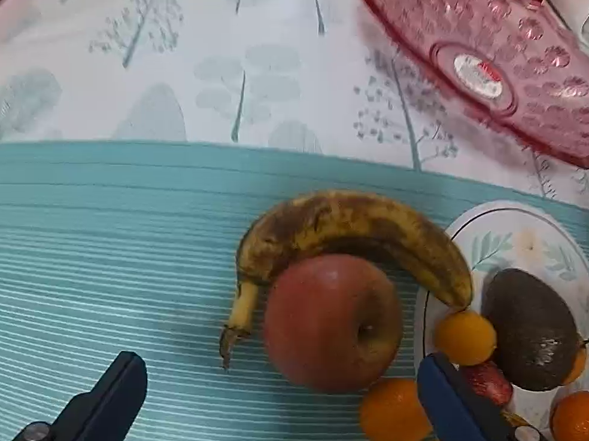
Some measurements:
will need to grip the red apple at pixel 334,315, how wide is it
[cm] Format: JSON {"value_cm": 6.3}
